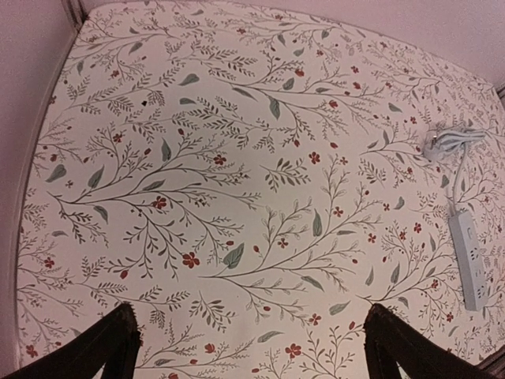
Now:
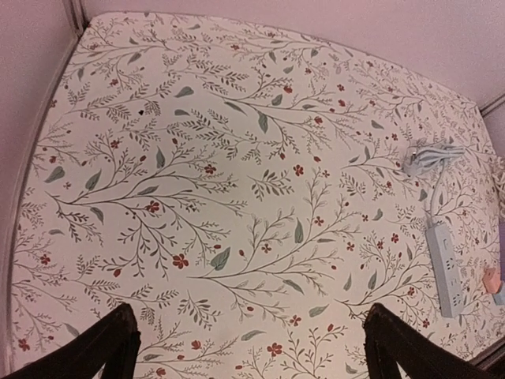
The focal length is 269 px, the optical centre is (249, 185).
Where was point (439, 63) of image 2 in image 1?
[454, 43]
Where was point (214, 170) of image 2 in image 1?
[224, 160]
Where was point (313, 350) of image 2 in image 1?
[334, 349]
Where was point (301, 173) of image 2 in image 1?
[317, 160]
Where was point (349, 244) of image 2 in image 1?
[371, 235]
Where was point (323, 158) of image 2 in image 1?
[340, 144]
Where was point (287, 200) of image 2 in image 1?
[304, 190]
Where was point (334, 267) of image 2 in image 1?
[355, 261]
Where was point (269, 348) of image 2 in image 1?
[287, 349]
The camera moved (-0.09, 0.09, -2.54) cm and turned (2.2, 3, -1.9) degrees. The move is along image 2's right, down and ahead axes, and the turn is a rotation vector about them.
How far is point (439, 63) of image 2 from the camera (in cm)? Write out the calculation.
Same point in image 1: (454, 43)
Lens distortion: too large to triangulate
Depth by eye: about 53.6 cm
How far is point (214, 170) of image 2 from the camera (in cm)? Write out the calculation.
Same point in image 1: (224, 160)
Lens distortion: small
Without the rotation = (224, 160) rotated by (-2.2, -3, 1.9) degrees = (210, 169)
Disparity in x = 210 - 214 = -4 px, too small to triangulate
Depth by eye: about 35.8 cm
